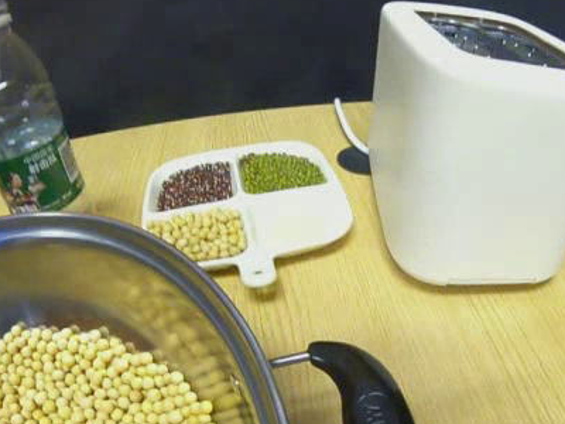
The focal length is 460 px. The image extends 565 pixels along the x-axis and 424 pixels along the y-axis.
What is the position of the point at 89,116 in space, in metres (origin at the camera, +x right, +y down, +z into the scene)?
(-0.248, -0.143, 0.536)

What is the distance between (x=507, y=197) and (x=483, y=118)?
53mm

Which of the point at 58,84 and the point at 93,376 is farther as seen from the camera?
the point at 58,84

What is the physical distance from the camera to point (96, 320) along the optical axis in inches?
8.00

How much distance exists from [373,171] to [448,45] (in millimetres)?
162

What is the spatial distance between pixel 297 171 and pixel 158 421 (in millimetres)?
253

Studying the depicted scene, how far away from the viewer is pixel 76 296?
0.656 feet

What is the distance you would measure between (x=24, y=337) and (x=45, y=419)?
5.6 cm

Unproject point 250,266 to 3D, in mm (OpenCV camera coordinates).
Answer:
(-19, 36, 266)

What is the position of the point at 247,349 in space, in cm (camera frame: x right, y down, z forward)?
(-1.1, 4.7, 13.2)

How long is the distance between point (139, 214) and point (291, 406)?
8.65 inches

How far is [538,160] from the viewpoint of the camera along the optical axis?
19.8cm

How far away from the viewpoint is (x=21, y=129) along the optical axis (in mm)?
233

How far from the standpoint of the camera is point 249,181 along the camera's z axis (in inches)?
14.12

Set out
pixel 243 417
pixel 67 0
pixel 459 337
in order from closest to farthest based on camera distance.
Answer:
pixel 243 417 → pixel 459 337 → pixel 67 0

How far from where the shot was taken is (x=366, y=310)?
0.25 metres

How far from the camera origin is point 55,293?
200mm

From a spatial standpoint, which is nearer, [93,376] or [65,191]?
[93,376]

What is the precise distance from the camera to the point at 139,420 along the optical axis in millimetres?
168

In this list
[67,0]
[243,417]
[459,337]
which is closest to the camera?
[243,417]

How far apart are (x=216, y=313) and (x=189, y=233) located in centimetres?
14.9

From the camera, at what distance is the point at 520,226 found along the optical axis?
0.732ft

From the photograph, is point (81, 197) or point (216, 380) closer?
point (216, 380)
